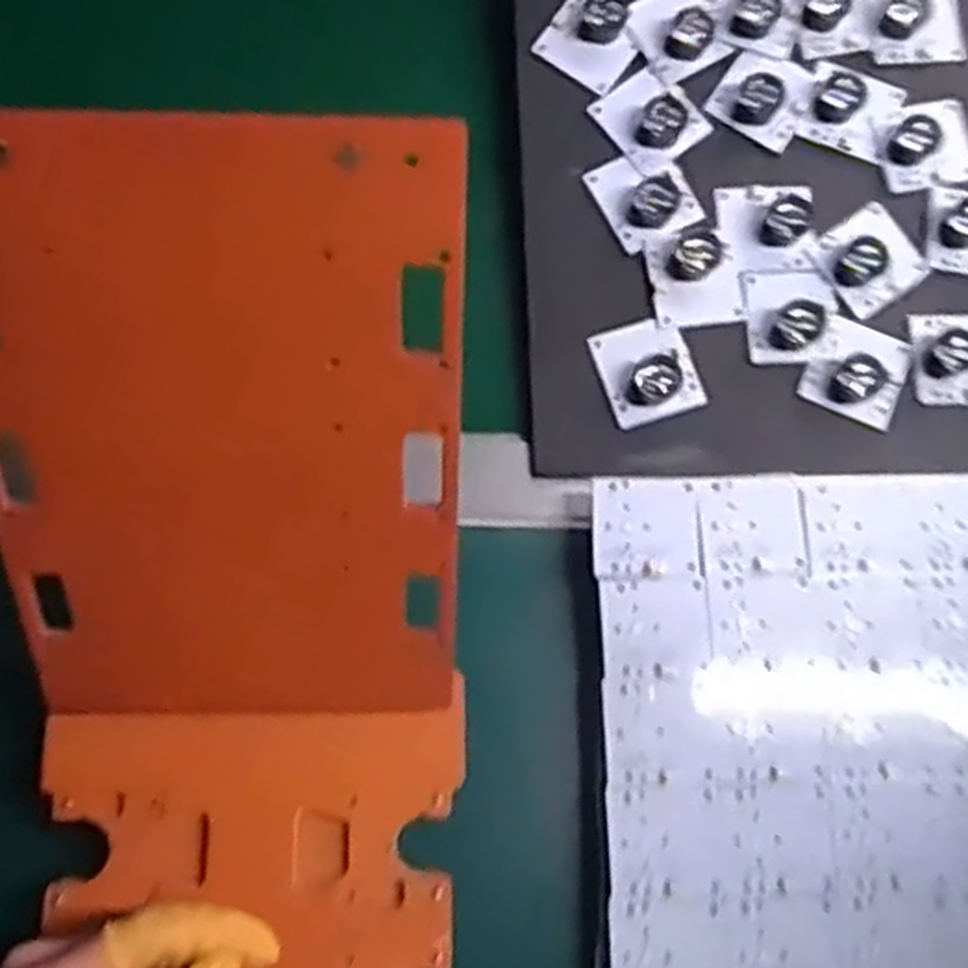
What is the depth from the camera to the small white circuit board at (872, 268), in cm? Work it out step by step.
Edge pixels: (840, 223), (897, 301)
Actual size across the view ≈ 4.8 cm
Apparent size = √((897 - 840)² + (301 - 223)²) = 97 px
Focal length ≈ 1060 px
Depth = focal length × actual size / apparent size = 1060 × 4.8 / 97 = 52.5 cm
